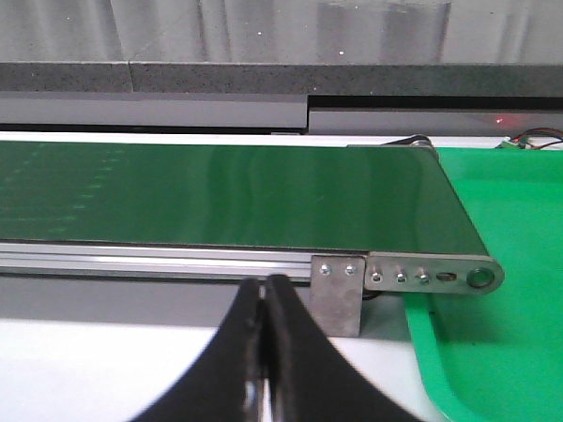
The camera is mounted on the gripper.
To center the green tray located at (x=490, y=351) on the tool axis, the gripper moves 14.4 cm right and 13.2 cm down.
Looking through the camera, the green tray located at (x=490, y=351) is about 29.7 cm away.
